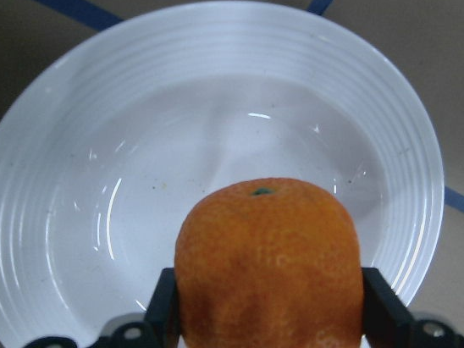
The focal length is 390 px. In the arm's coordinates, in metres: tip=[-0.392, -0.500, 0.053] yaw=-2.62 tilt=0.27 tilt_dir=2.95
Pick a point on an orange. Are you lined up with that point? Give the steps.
Orange: at (269, 275)
Where the gripper would land: (237, 218)
Error right in the picture ≈ -0.007 m (measured in the arm's xy plane; from this camera angle, the point appears right of the landing spot)
Error up in the picture ≈ 0.025 m (measured in the arm's xy plane; from this camera angle, the point appears below the landing spot)
Picture right, in the arm's axes = (cos(yaw), sin(yaw)) = (cos(-2.62), sin(-2.62)) = (-0.867, -0.498)
Picture up, in the arm's axes = (-sin(yaw), cos(yaw)) = (0.498, -0.867)
Move = error right × picture right + error up × picture up = -0.007 × (-0.867, -0.498) + 0.025 × (0.498, -0.867) = (0.019, -0.018) m
Target = tip + move = (-0.392, -0.500) + (0.019, -0.018) = (-0.373, -0.518) m
Length of the move = √(0.019² + (-0.018)²) = 0.026 m
Lined up (within 0.02 m)? 0.026 ≥ 0.02, so no
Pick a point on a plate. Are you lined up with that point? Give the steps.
Plate: at (190, 100)
Where the gripper would land: (237, 218)
Error right in the picture ≈ -0.024 m
Error up in the picture ≈ 0.071 m
Picture right, in the arm's axes = (cos(yaw), sin(yaw)) = (cos(-2.62), sin(-2.62)) = (-0.867, -0.498)
Picture up, in the arm's axes = (-sin(yaw), cos(yaw)) = (0.498, -0.867)
Move = error right × picture right + error up × picture up = -0.024 × (-0.867, -0.498) + 0.071 × (0.498, -0.867) = (0.056, -0.050) m
Target = tip + move = (-0.392, -0.500) + (0.056, -0.050) = (-0.336, -0.550) m
Length of the move = √(0.056² + (-0.050)²) = 0.075 m
Lined up (within 0.02 m)? 0.075 ≥ 0.02, so no
